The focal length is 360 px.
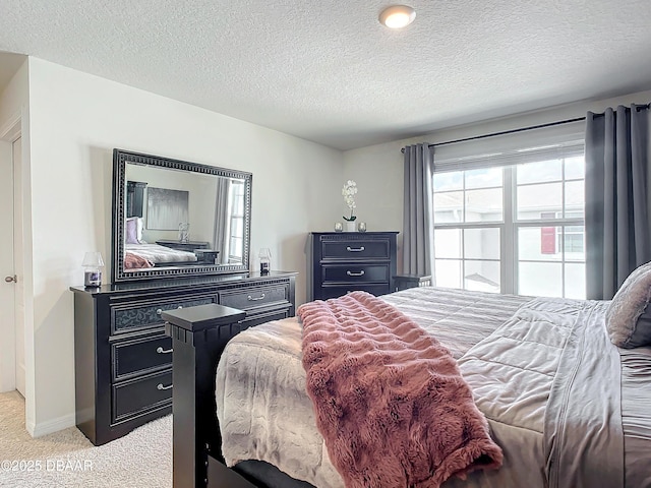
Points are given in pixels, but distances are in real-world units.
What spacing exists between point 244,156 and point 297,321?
2.41 meters

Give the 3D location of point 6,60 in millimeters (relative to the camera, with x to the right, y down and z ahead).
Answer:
(-2035, -1171, 2322)

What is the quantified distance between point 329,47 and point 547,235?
2.67 meters

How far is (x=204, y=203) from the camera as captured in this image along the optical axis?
315 cm

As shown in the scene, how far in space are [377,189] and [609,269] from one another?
2.41 metres

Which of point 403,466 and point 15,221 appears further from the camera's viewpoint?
point 15,221

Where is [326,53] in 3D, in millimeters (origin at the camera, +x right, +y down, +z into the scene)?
(3, -1177, 2246)

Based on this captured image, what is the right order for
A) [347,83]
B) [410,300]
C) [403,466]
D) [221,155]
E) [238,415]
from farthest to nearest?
[221,155], [347,83], [410,300], [238,415], [403,466]

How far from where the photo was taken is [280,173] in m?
3.93

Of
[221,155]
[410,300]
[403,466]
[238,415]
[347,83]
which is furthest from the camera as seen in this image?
[221,155]

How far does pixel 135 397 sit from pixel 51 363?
60cm

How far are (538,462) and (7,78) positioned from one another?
3638 mm

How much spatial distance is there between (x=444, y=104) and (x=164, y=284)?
8.86ft

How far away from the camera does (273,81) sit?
2.65 meters

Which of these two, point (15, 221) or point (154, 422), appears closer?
point (154, 422)

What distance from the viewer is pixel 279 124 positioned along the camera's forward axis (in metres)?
3.65

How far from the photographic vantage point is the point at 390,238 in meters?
3.89

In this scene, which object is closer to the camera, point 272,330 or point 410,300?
point 272,330

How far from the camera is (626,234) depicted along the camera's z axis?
9.20 feet

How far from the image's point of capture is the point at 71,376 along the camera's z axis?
2.46 metres

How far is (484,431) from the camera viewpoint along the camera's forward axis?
77 centimetres

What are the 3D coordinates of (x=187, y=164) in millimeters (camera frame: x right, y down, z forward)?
(-1126, -653, 2975)

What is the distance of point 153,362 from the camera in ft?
8.05
